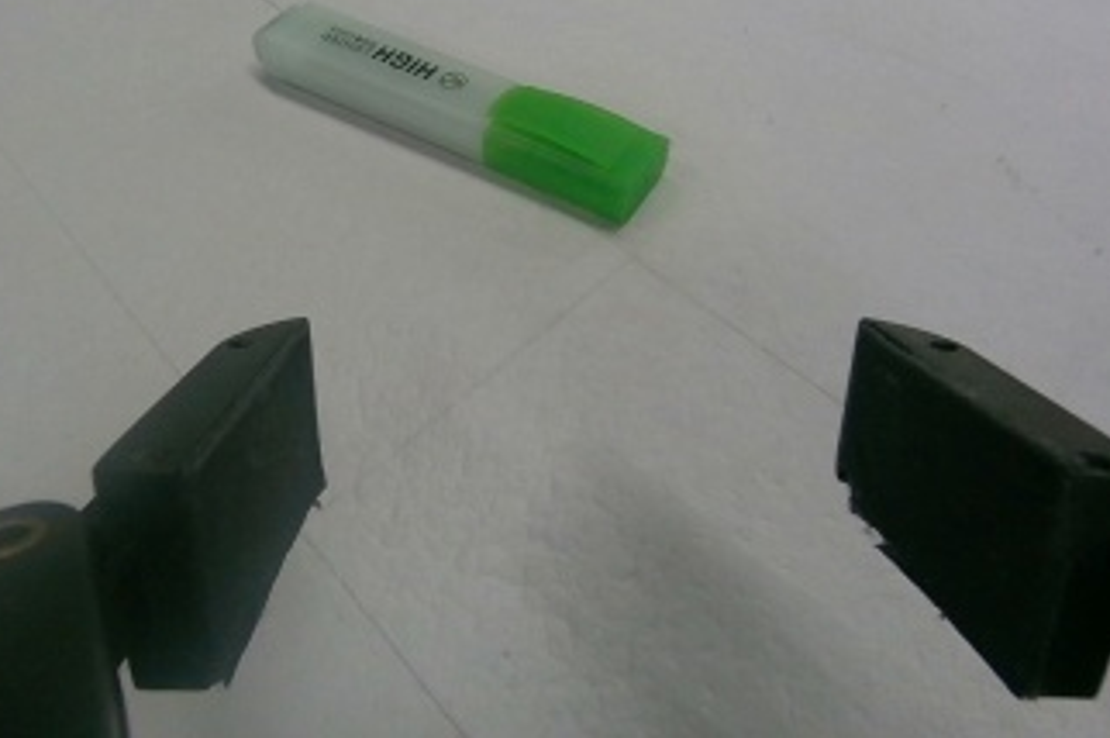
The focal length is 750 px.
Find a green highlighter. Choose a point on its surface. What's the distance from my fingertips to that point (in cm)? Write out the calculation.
Where the fingertips would meet: pixel (571, 367), depth ≈ 11.2 cm
Green highlighter: pixel (546, 139), depth ≈ 17.8 cm
Forward = object depth − fingertip depth = 17.8 − 11.2 = 6.6 cm
Right of the fingertips ≈ -0.1 cm
Down from the fingertips ≈ -5.0 cm
Distance = √(forward² + right² + down²) = √(6.6² + (-0.1)² + (-5.0)²) = 8.3 cm
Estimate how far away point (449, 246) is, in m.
0.179
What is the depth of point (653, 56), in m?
0.217
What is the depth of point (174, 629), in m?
0.067
